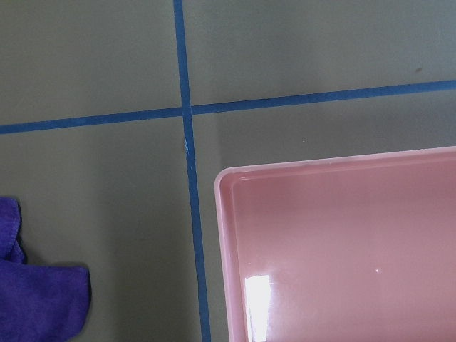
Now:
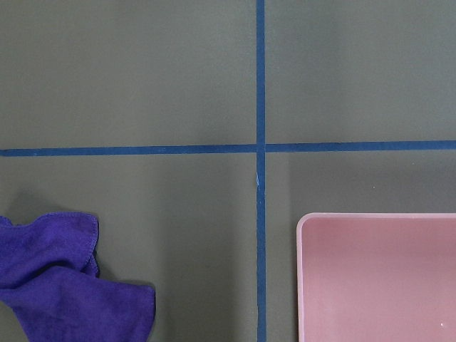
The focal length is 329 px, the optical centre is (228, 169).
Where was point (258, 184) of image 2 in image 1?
[187, 149]
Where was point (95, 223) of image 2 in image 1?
[15, 207]
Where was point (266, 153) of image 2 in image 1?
[193, 116]
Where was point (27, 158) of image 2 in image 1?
out of view
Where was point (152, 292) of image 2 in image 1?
[85, 272]
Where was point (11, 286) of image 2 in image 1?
out of view
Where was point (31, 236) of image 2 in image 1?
out of view
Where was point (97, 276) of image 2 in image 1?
[24, 263]
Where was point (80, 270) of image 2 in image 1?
[4, 258]
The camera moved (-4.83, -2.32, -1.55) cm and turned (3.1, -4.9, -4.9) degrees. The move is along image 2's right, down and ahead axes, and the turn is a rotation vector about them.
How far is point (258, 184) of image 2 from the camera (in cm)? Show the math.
Same point in image 1: (187, 149)
Lens distortion: small
Without the rotation = (187, 149) rotated by (-3.1, 4.9, 4.9) degrees = (216, 165)
Shift in x = 216 - 258 = -42 px
Pixels from centre = 216 - 228 = -12 px
Depth = (focal length · move right - pixels from centre · move ahead) / shift = (329 · (-4.83) - (-12) · (-1.55)) / (-42) = (-1589.07 - 18.6) / (-42) = -1607.67 / (-42) = 38.3 cm
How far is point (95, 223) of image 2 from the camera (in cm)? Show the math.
Same point in image 1: (15, 207)
Lens distortion: small
Without the rotation = (15, 207) rotated by (-3.1, 4.9, 4.9) degrees = (49, 206)
Shift in x = 49 - 95 = -46 px
Pixels from centre = 49 - 228 = -179 px
Depth = (focal length · move right - pixels from centre · move ahead) / shift = (329 · (-4.83) - (-179) · (-1.55)) / (-46) = (-1589.07 - 277.45) / (-46) = -1866.52 / (-46) = 40.6 cm
